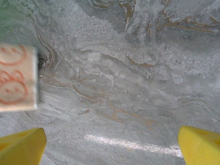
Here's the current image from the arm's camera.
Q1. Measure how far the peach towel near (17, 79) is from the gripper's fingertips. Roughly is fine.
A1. About 0.23 metres.

